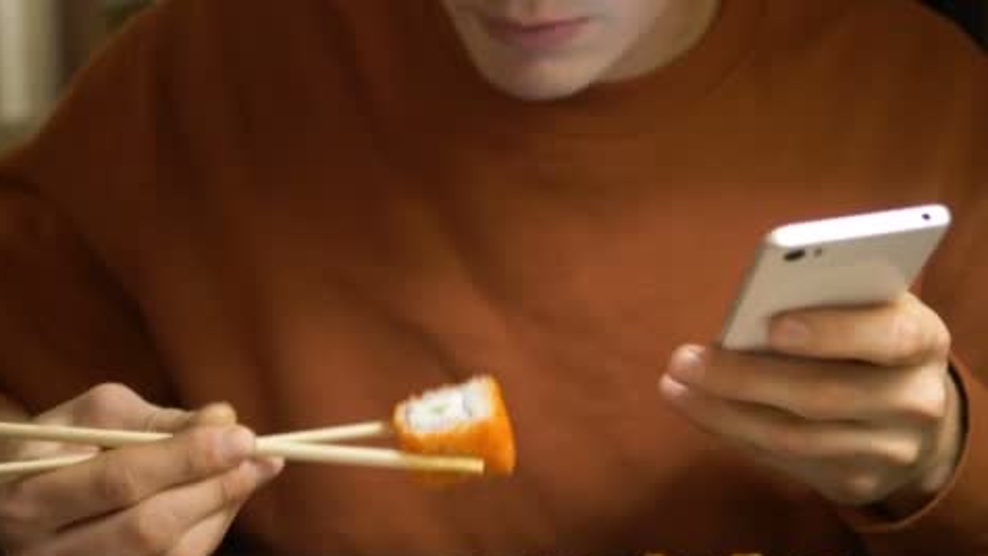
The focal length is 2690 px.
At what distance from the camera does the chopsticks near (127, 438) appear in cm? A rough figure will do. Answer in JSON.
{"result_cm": 92}

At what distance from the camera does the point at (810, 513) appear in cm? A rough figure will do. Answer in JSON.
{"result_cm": 112}

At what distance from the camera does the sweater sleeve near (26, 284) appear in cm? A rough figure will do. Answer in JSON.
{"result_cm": 115}

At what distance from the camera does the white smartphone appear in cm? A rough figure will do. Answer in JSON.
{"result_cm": 87}

